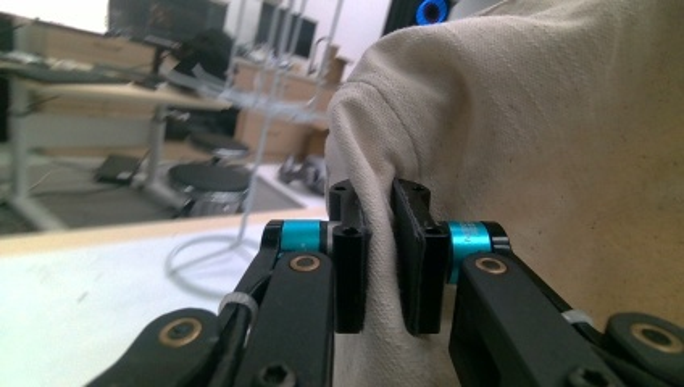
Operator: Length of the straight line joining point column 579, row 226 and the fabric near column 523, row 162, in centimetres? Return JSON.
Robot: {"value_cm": 3.7}
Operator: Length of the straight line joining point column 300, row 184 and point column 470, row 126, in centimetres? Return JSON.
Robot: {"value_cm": 261.0}
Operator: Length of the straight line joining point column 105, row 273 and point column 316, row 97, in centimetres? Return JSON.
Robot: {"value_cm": 312.9}
